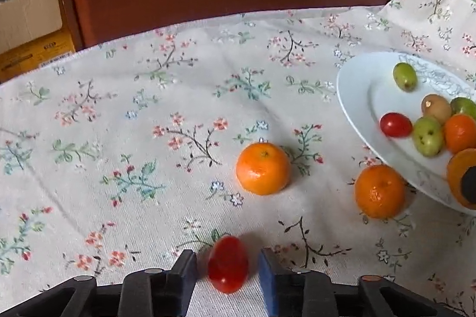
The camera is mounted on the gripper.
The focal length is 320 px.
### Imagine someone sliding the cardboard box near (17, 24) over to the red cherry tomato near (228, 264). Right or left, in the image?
right

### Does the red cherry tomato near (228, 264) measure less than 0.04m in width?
yes

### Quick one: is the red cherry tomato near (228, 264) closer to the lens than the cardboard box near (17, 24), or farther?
closer

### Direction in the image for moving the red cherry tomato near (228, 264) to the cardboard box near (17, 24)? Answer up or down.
up

